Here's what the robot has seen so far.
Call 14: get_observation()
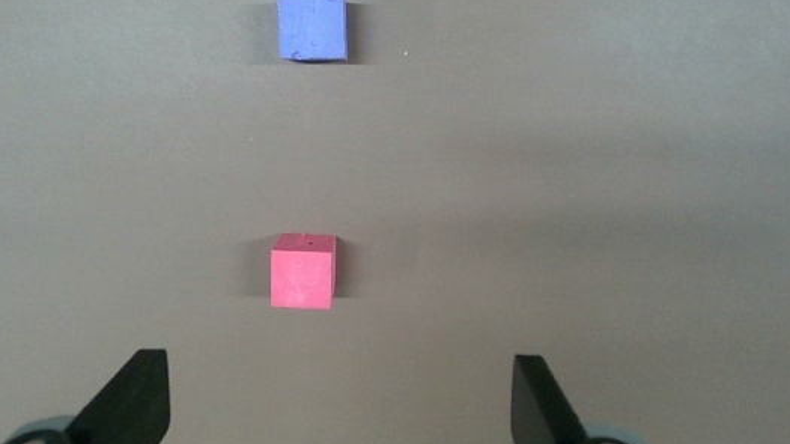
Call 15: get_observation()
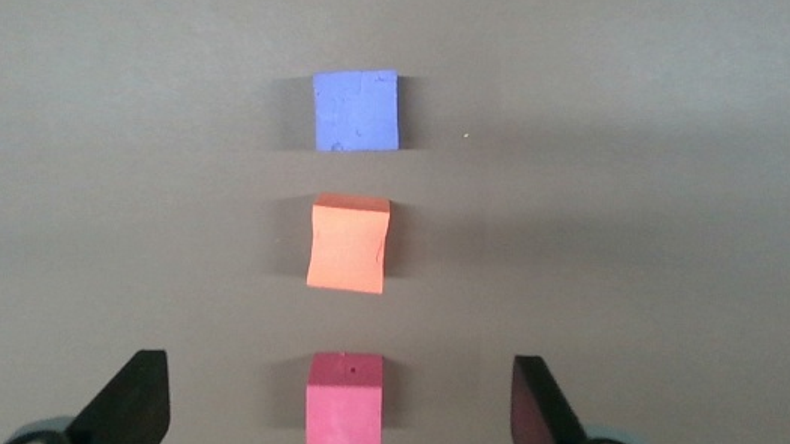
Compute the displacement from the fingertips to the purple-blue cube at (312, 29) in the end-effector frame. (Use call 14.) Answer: left: 51 millimetres, then up: 156 millimetres, then forward: 390 millimetres
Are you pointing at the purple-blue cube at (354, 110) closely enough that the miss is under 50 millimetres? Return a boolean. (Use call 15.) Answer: false
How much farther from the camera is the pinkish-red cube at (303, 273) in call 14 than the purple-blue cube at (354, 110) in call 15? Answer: 145 millimetres
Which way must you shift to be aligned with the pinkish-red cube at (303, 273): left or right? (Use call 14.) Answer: left
